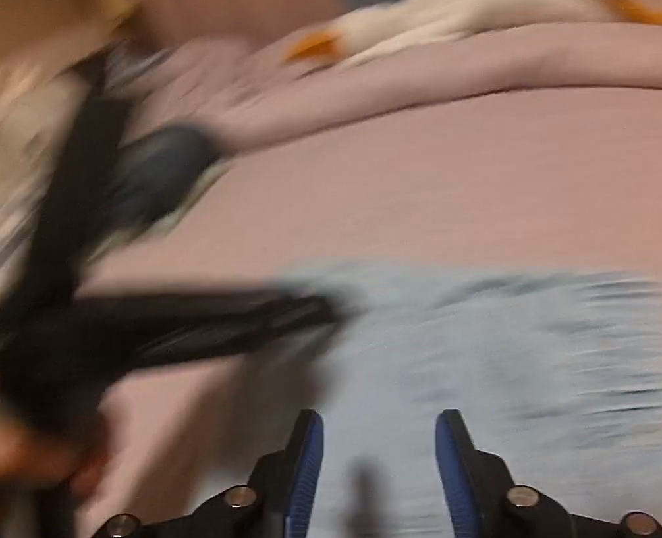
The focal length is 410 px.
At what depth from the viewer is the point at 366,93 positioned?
57.3cm

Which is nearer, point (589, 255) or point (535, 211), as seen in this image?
point (589, 255)

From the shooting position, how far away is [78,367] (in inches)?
3.68

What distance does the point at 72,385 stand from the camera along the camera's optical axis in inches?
3.65

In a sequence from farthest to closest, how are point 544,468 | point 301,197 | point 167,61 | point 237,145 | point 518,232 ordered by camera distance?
point 167,61 → point 237,145 → point 301,197 → point 518,232 → point 544,468

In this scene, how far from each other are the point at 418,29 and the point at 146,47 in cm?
136.1

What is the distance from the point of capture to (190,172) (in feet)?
1.910

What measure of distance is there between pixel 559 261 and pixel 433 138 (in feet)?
0.899

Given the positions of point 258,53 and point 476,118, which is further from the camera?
point 258,53

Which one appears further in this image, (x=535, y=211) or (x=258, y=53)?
(x=258, y=53)

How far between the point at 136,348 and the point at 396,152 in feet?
1.382

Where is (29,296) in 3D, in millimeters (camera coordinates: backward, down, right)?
(-89, 5, -84)

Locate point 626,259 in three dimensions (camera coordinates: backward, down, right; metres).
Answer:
(-0.217, -0.012, 0.194)

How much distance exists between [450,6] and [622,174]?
52.7 centimetres

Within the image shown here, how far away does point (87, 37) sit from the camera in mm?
1336

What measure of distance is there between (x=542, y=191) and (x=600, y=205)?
0.176 feet

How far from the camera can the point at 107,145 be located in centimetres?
10.0

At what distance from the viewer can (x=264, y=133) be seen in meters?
0.651

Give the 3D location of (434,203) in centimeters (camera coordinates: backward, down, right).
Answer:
(-35.1, -5.9, 9.1)

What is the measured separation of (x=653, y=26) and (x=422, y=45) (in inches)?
16.45

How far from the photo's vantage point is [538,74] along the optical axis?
18.35 inches

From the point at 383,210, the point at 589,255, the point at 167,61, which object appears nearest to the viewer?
the point at 589,255

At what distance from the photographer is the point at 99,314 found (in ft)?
0.322
